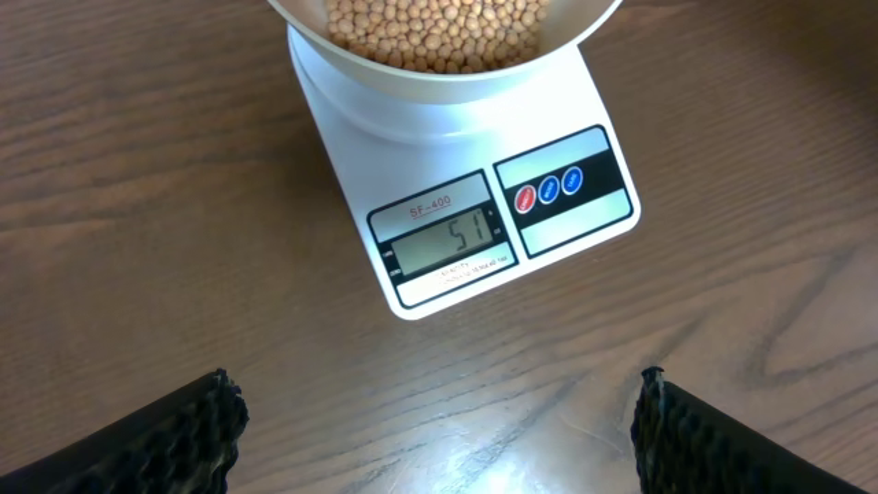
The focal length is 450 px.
<question>Compared with 3.8 centimeters, is the display narrower? Answer in JSON.</question>
<answer>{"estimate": true}</answer>
<question>What 3D move in camera directions (left/right, up/down, forward/back) takes the display located at (458, 235) to the position of the white scale located at (486, 183)? In centimetres, please. Use signs: + is right and up and forward. Answer in JSON.</question>
<answer>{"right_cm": 1.5, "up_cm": 2.8, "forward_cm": 0.2}</answer>
